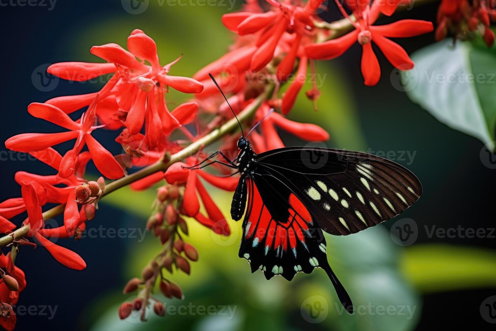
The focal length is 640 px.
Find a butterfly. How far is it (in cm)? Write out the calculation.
Location: (310, 202)
Opposite edges: (230, 214), (421, 188)
Size in the image = √((421 − 230)² + (214 − 188)²) = 193 px
Real size ≈ 6.0 cm
Depth = focal length × real size / size in the image = 640 × 6.0 / 193 = 19.9 cm
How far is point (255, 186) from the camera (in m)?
0.212
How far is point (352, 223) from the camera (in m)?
0.192
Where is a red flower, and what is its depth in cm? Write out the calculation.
Location: (57, 138)
Opposite edges: (12, 136), (123, 171)
Size in the image = √((123 − 12)² + (171 − 136)²) = 116 px
Real size ≈ 3.1 cm
Depth = focal length × real size / size in the image = 640 × 3.1 / 116 = 17.1 cm
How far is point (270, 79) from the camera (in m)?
0.199
